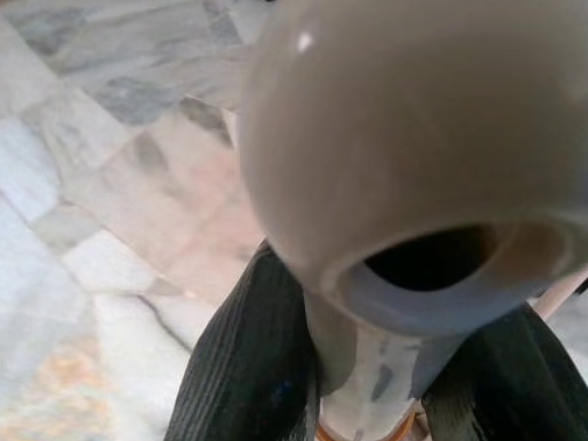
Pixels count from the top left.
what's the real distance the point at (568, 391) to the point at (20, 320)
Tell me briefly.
Looks like 100.5 cm.
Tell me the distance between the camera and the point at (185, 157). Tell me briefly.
About 112.0 cm.
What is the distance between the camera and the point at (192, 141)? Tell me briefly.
Approximately 115.1 cm.
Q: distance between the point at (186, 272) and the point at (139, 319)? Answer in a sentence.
The distance is about 12.1 cm.
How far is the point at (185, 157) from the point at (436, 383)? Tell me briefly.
Around 109.4 cm, point to point.
